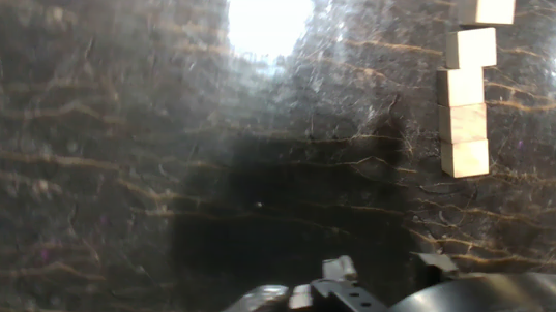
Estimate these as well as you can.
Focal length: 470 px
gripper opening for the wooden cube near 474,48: 3.7 centimetres
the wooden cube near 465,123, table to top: 2.9 centimetres
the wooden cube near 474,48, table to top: 3.0 centimetres
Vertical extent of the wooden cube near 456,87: 2.9 centimetres
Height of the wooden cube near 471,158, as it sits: 3.0 centimetres
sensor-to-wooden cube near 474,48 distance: 37.8 centimetres
